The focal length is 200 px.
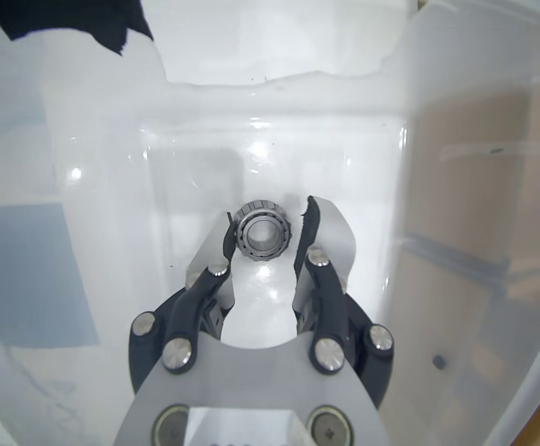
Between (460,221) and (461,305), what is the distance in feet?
0.152

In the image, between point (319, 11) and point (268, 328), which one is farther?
point (268, 328)

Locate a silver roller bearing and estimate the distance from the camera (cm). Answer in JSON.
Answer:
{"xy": [262, 237], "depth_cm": 12.8}

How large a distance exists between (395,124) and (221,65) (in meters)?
0.115

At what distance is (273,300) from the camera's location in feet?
0.495

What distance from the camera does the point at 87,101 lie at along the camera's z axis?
10.9 cm

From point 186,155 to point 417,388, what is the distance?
223 mm

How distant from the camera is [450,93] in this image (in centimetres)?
9.9

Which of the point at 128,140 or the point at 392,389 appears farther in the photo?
the point at 392,389

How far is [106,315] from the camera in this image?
0.142 meters

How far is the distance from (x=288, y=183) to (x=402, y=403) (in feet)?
0.628

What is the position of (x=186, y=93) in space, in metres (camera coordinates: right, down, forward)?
(-0.043, -0.069, 0.114)

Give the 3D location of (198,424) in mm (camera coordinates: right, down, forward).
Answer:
(-14, 48, 42)

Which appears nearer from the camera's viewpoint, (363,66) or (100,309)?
(363,66)

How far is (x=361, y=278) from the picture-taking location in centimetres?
15.3

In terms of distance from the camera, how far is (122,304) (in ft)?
0.460

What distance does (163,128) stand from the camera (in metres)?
0.117

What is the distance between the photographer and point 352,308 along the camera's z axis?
3.03 inches
